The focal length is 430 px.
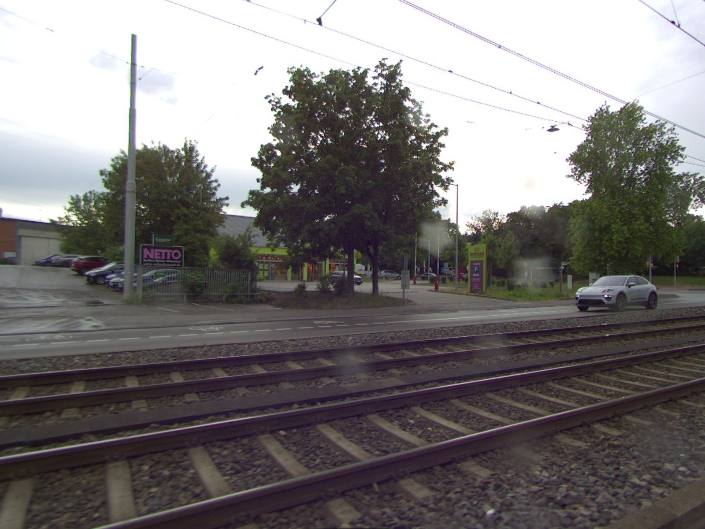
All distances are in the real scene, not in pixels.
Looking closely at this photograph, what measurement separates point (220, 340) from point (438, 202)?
17.2m

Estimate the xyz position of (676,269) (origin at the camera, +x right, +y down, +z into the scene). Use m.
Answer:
(52.18, 0.80, 69.29)

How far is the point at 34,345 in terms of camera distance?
9151 mm

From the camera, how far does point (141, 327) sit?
13224mm

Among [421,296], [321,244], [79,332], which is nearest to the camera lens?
[79,332]

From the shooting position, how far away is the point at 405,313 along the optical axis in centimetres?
1782

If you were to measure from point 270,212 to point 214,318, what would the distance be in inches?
254

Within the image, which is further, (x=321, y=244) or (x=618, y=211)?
(x=618, y=211)

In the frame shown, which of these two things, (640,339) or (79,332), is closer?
(640,339)

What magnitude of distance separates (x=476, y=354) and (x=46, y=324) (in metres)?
12.8

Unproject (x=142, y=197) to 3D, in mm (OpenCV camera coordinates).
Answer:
(-17319, -5312, 36008)

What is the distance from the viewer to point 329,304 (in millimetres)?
21883

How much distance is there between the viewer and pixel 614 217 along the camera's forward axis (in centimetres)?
3542

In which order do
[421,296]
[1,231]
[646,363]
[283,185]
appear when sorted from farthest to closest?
[1,231], [421,296], [283,185], [646,363]

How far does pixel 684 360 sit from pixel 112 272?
33.5m

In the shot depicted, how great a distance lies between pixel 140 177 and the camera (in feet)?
129

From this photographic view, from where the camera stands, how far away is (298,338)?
9.48 meters

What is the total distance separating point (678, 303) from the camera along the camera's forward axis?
19.6m

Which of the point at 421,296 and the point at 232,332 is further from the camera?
the point at 421,296

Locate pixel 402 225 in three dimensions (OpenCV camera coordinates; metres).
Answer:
(3.02, -2.31, 26.39)

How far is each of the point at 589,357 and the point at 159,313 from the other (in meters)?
14.3

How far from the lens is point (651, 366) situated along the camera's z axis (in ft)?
25.5

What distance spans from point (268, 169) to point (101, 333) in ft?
31.5
